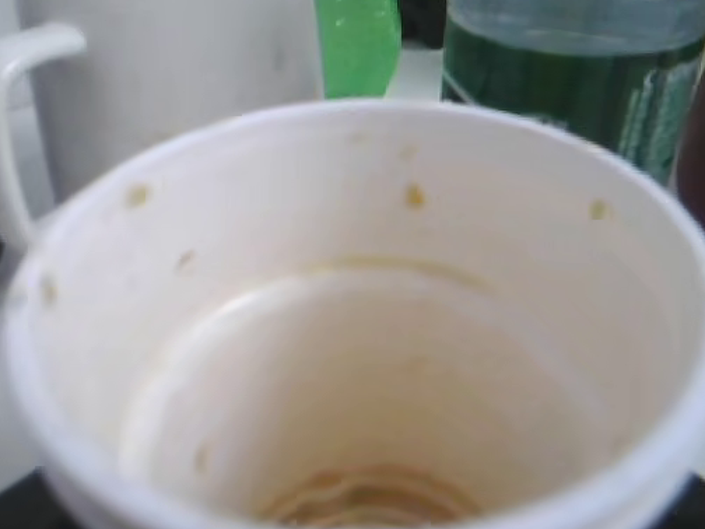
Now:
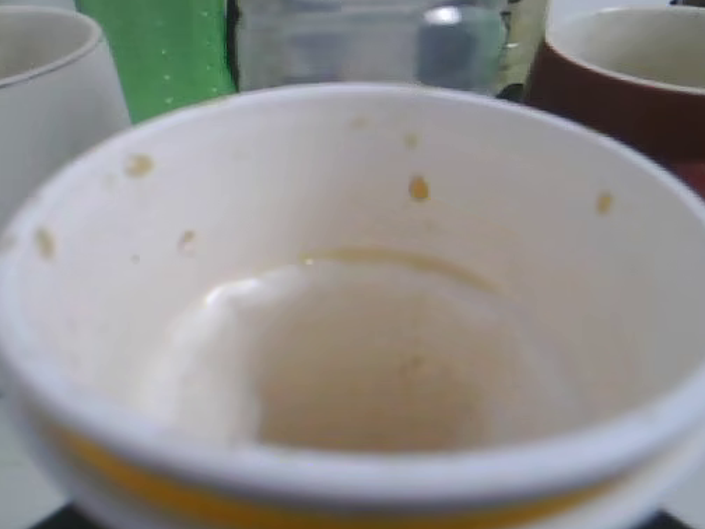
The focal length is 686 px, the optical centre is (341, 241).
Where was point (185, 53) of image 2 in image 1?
out of view
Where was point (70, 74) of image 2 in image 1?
out of view
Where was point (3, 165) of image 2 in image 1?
[211, 51]
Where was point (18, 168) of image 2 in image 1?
[224, 55]
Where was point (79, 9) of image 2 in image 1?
out of view
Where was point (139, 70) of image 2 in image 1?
out of view
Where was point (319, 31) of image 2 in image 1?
out of view
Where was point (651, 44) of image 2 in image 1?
out of view
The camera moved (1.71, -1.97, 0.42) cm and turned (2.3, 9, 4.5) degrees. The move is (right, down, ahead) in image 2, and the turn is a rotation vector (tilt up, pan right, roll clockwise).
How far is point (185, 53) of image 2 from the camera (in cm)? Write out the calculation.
Same point in image 1: out of view, so can't triangulate
Estimated depth ≈ 26.7 cm
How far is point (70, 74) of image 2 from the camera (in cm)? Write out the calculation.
Same point in image 1: out of view, so can't triangulate
Estimated depth ≈ 17.4 cm
